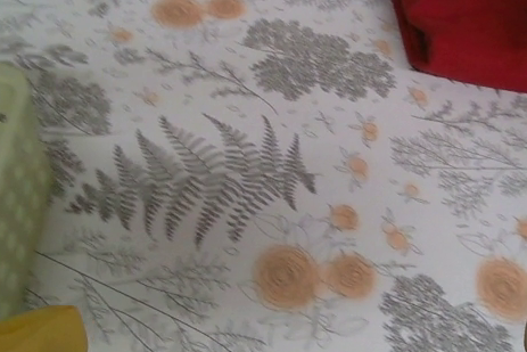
the t-shirt at 497,23 approach depth from the gripper tips	12.9 in
lateral correction for the t-shirt at 497,23	right
Up or down in image to aim the jaws at the t-shirt at 497,23	up
